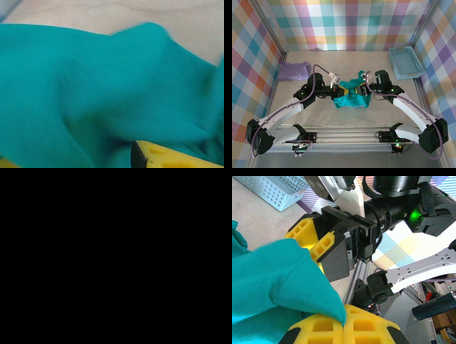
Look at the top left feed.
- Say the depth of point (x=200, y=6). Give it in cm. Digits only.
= 34.4
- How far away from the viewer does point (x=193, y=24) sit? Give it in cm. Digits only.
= 33.5
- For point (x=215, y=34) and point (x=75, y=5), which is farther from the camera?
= point (x=75, y=5)
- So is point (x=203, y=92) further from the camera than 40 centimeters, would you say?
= nope
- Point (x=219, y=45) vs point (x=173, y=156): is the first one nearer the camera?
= nope
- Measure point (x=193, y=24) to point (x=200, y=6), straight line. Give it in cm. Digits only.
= 3.7
